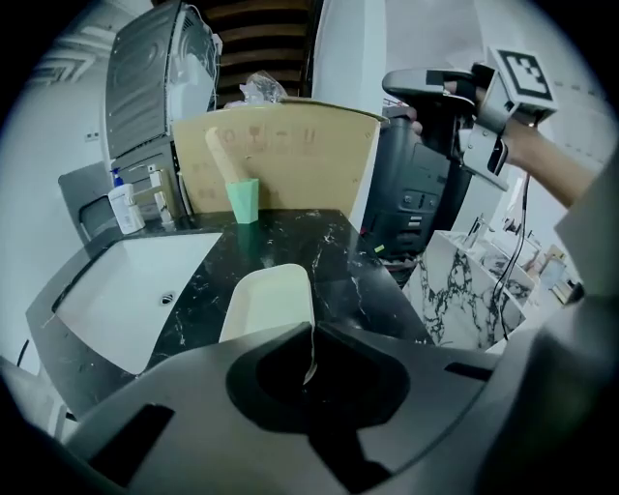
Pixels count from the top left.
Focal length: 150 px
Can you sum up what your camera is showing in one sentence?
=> A gripper is over a dark marble-patterned counter with a white sink, a cream tray and a green cup, in front of a piece of brown cardboard.
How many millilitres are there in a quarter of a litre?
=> There are 250 millilitres in a quarter of a litre.
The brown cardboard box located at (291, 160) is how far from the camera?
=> around 317 mm
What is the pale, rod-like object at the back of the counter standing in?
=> A mint-green cup
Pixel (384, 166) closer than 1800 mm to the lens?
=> yes
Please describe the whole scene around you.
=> I'm looking over a black counter with white veins and a white sink set into it, with a cream tray close to my gripper and a mint-green cup further back. Bottles stand behind the sink, and a large piece of cardboard is behind the counter. On the right, a person's arm reaches out beside a handheld device carrying a black-and-white square marker.
